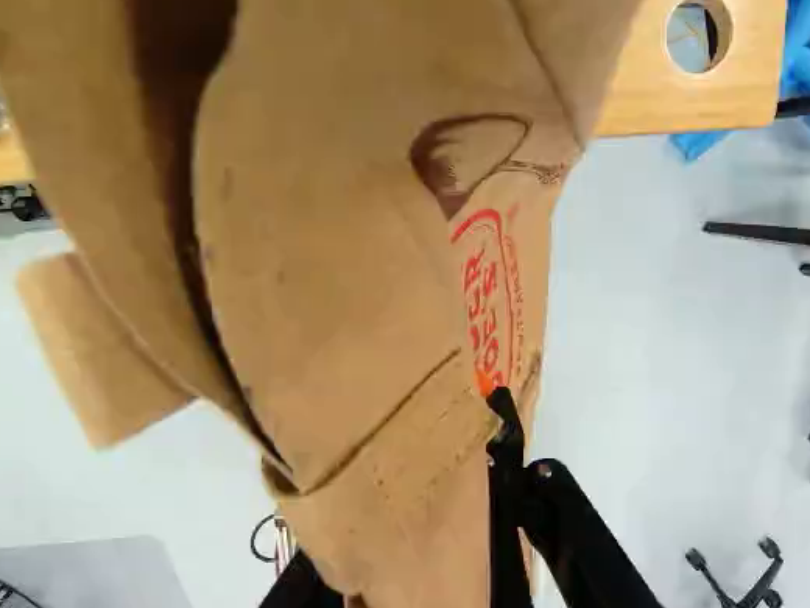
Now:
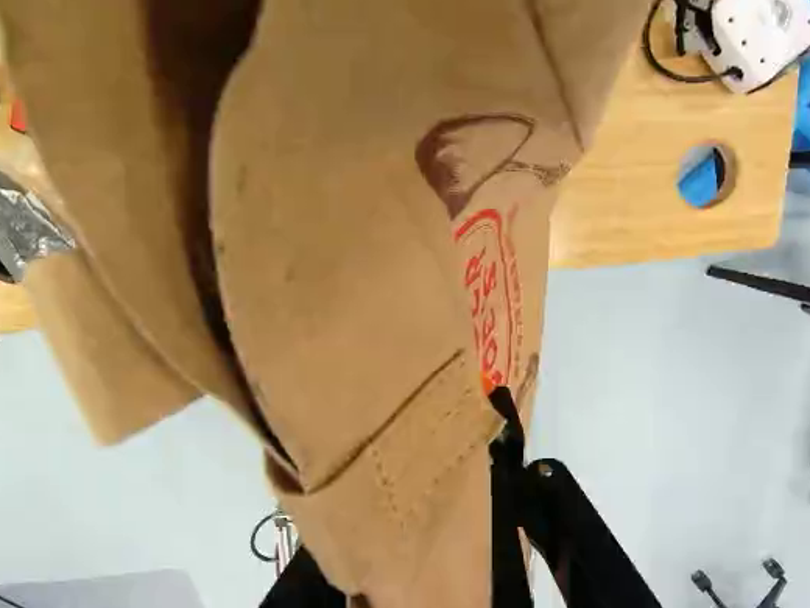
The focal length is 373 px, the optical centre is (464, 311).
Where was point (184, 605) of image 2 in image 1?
[158, 575]
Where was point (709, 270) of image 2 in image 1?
[706, 225]
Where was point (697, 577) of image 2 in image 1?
[691, 555]
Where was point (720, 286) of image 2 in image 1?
[717, 244]
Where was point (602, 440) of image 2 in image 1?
[593, 407]
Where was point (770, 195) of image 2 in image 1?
[766, 63]
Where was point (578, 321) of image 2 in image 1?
[569, 279]
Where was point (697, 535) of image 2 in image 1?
[691, 511]
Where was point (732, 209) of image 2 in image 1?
[727, 77]
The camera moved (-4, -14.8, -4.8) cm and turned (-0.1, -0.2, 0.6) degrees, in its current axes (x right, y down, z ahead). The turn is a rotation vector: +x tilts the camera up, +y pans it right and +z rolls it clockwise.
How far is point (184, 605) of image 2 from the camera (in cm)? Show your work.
In image 1: (158, 575)
Lens distortion: too large to triangulate
Depth by eye ≈ 142.8 cm
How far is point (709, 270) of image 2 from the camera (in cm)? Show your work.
In image 1: (706, 225)
Lens distortion: small
Without the rotation = (706, 225) rotated by (0.1, 0.2, -0.6) degrees = (707, 222)
Disparity in y = 222 − 270 = -48 px
Pixels from centre = 222 − 311 = -89 px
Depth = (focal length × move down − pixels from centre × move ahead) ÷ disparity = (373 × (-14.8) − (-89) × (-4.8)) ÷ (-48) = (-5520.4 − 427.2) ÷ (-48) = -5947.6 ÷ (-48) = 123.9 cm
